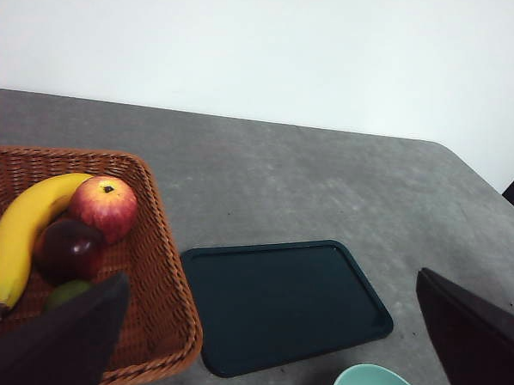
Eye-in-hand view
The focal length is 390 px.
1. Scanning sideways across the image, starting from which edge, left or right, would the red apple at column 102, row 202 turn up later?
right
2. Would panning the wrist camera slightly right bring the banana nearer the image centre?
no
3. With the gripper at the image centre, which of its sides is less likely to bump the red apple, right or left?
right
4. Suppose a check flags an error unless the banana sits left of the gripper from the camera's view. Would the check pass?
yes
